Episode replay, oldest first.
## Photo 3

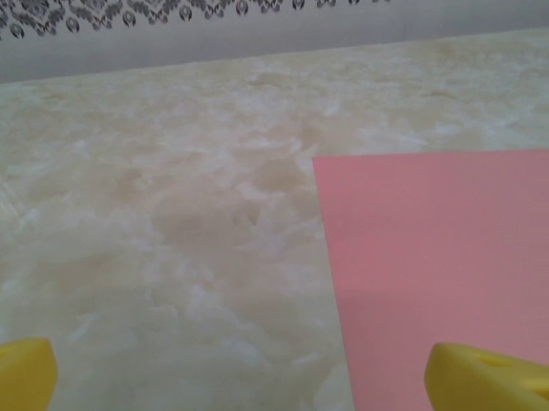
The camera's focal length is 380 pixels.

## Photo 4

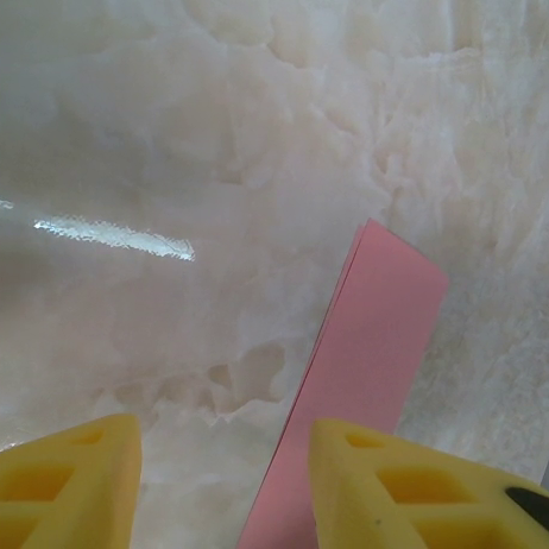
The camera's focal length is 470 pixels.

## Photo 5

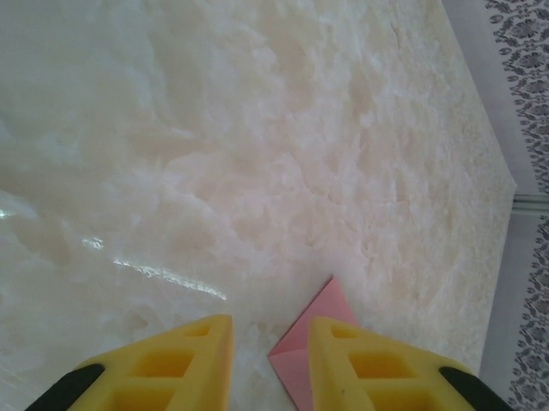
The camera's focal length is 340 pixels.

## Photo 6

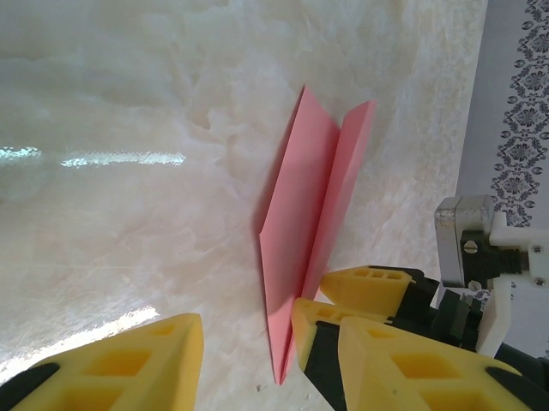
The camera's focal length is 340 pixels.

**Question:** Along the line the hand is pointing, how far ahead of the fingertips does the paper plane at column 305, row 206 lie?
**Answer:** ~5.5 inches

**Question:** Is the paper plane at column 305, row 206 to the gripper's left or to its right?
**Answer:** right

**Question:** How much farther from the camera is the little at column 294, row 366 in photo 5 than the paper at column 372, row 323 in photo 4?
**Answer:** 1.8 inches

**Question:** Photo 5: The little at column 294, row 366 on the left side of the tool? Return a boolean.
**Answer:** false

